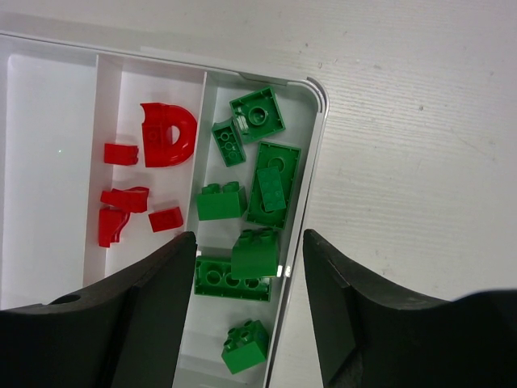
How much more forward travel do the fingers need to be level with the small green square brick located at 255,250?
=> 3.6 cm.
Distance of the green lego located at 246,343 from the gripper fingertips?
=> 13.9 cm.
Is the pointing axis of your fingers within 4.6 cm of the small green square brick located at 255,250? True or false?
=> False.
